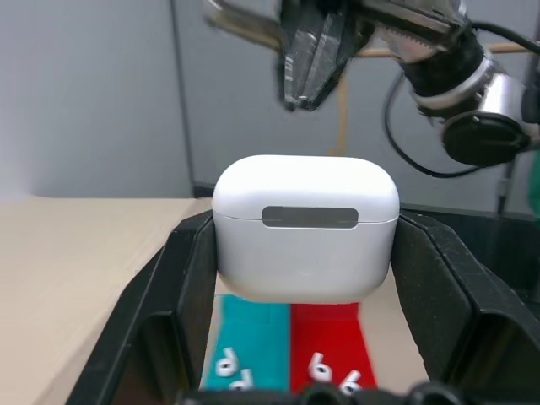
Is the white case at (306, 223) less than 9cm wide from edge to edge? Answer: yep
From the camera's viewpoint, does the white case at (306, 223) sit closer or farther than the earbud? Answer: closer
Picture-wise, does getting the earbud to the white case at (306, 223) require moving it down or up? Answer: up
